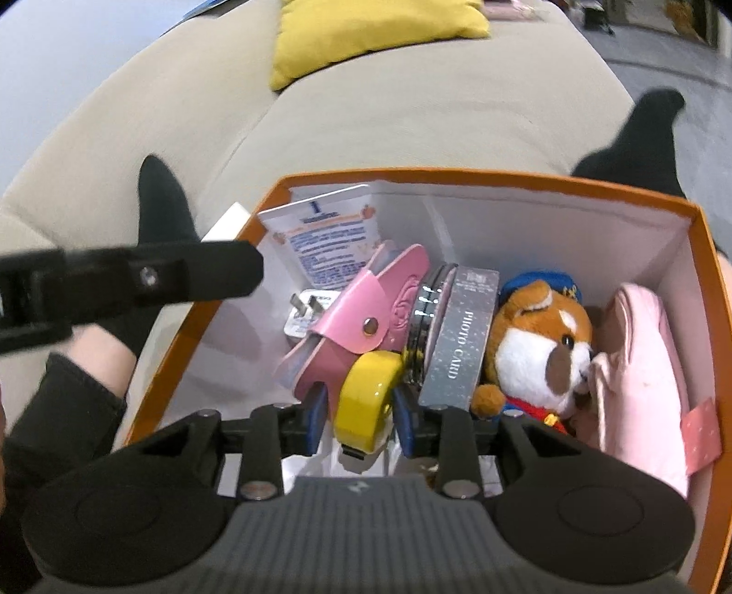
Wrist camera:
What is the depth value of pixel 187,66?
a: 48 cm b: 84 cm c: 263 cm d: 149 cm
a

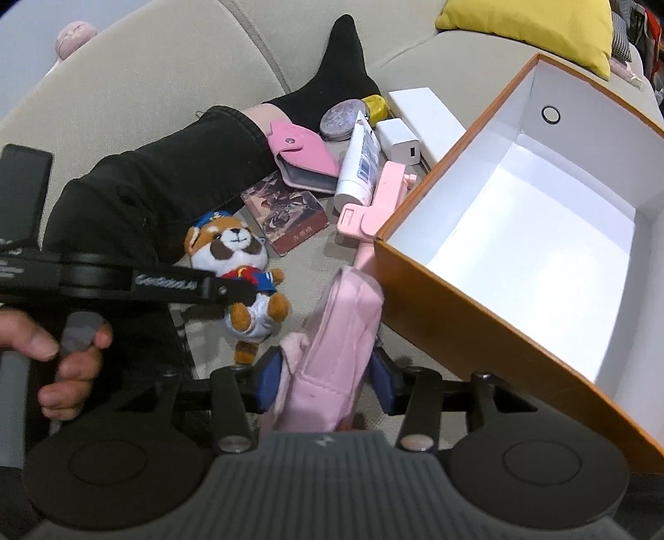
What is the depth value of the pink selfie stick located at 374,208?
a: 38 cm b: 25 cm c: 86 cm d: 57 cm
b

